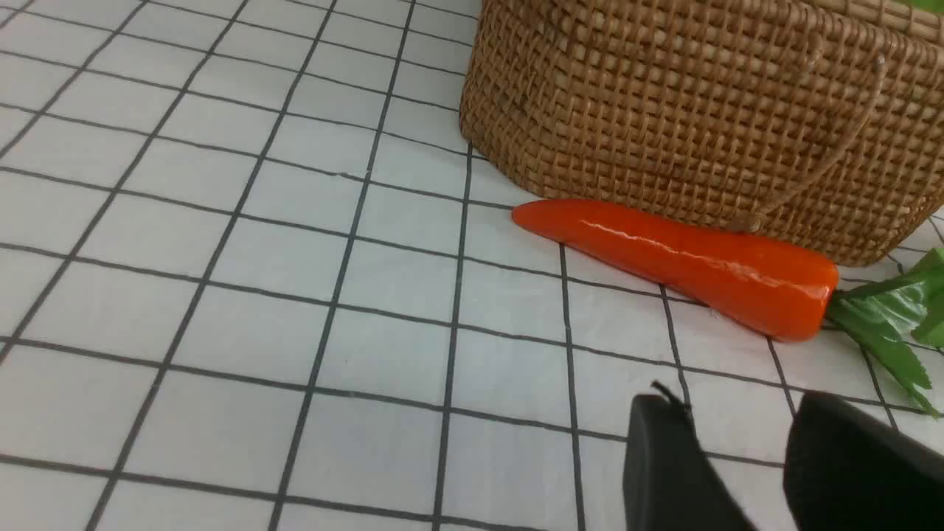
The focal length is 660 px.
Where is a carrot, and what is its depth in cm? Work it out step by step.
Location: (686, 261)
Opposite edges: (554, 200), (826, 307)
Span in the image = √((826 - 554)² + (307 - 200)²) = 292 px
Actual span ≈ 12.8 cm
Distance from the camera = focal length × actual span / span in the image = 660 × 12.8 / 292 = 28.9 cm
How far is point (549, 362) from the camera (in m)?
0.275
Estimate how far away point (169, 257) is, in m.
0.265
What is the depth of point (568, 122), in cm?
30.5
